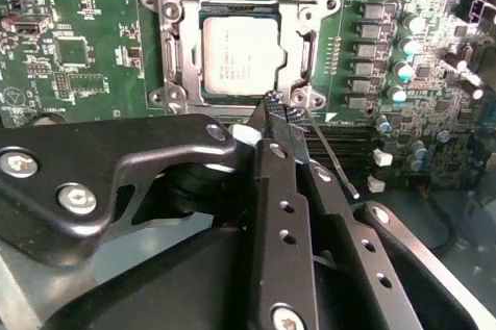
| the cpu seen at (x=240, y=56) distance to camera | 22.1 centimetres |
